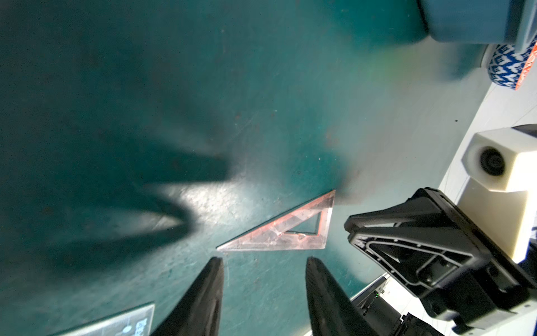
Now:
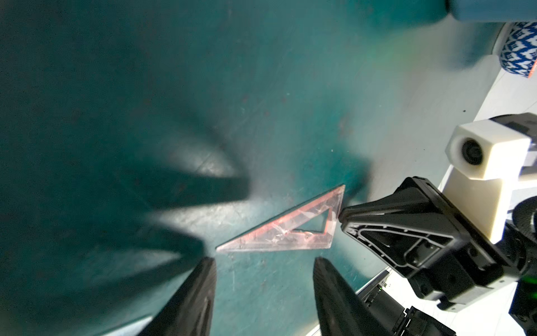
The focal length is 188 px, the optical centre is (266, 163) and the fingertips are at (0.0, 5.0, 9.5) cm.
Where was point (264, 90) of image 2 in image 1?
[254, 108]
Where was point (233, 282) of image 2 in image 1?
[227, 277]
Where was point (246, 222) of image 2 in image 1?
[239, 222]
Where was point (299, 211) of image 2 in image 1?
[291, 214]
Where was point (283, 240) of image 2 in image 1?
[277, 240]
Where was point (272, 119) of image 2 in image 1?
[262, 132]
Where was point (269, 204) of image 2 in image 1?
[261, 206]
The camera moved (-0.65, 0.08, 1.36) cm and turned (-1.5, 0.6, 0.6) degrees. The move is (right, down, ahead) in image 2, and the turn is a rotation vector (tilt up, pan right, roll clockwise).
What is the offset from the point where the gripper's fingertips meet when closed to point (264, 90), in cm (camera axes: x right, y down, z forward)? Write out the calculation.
Match in image 1: (254, 108)
Lens distortion: small
Corrected for the turn = (254, 108) rotated by (1.5, -0.6, -0.6) degrees = (251, 103)
Parallax in x = 251 − 264 = -13 px
Pixels from centre = 251 − 266 = -15 px
Depth = (focal length × move right − pixels from centre × move ahead) / parallax = (188 × (-0.65) − (-15) × 1.36) / (-13) = (-122.2 − (-20.4)) / (-13) = -101.8 / (-13) = 7.8 cm
Right of the camera ≈ -0.1 cm
Down from the camera ≈ -2.8 cm
From the fingertips = (right, down, depth) − fingertips = (-0.1, -2.8, 7.8) − (0.0, 5.0, 9.5) = (-0.1, -7.8, -1.7) cm
Between the fingers? no
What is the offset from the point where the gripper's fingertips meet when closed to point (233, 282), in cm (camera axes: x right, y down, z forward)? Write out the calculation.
Match in image 1: (227, 277)
Lens distortion: small
Corrected for the turn = (227, 277) rotated by (1.5, -0.6, -0.6) degrees = (227, 271)
Parallax in y = 271 − 282 = -11 px
Pixels from centre = 271 − 163 = 108 px
Depth = (focal length × move down − pixels from centre × move ahead) / parallax = (188 × 0.08 − 108 × 1.36) / (-11) = (15.04 − 146.88) / (-11) = -131.84 / (-11) = 12.0 cm
Right of the camera ≈ -2.1 cm
Down from the camera ≈ 7.1 cm
From the fingertips = (right, down, depth) − fingertips = (-2.1, 7.1, 12.0) − (0.0, 5.0, 9.5) = (-2.1, 2.1, 2.5) cm
Between the fingers? no
